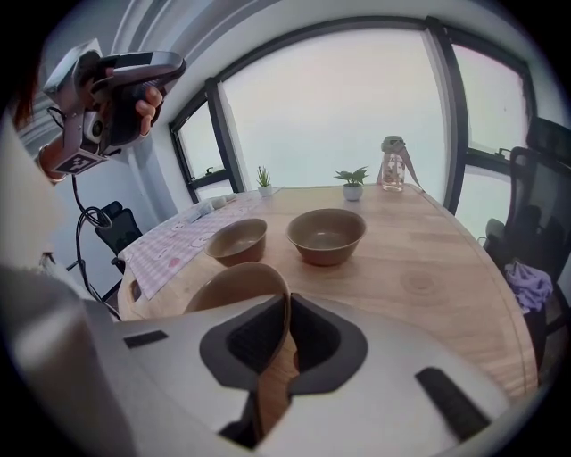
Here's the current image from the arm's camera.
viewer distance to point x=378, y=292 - 0.134 metres
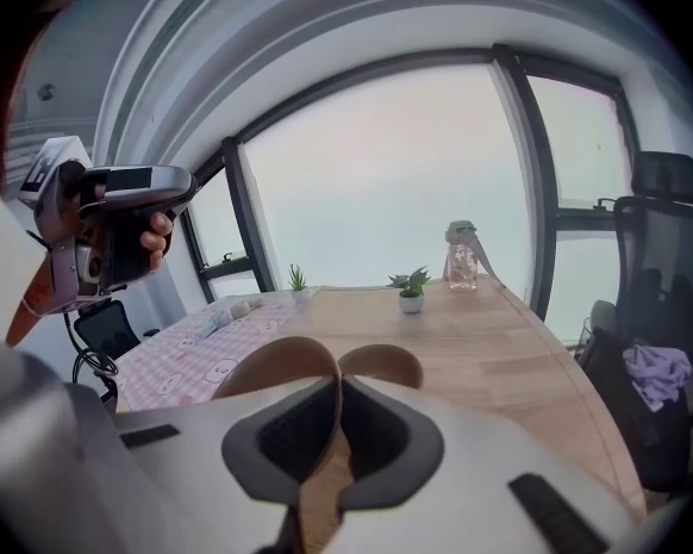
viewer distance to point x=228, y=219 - 1.248 metres
